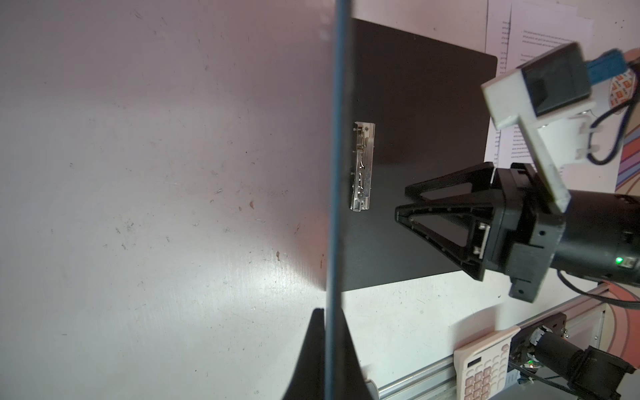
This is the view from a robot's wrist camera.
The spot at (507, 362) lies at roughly 42.2 cm from the camera.
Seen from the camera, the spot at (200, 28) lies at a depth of 20.3 cm.
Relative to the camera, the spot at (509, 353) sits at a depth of 44.3 cm.
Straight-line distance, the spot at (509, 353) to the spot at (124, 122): 69.4 cm.
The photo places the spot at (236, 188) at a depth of 23.2 cm.
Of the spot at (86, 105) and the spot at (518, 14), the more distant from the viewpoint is the spot at (518, 14).
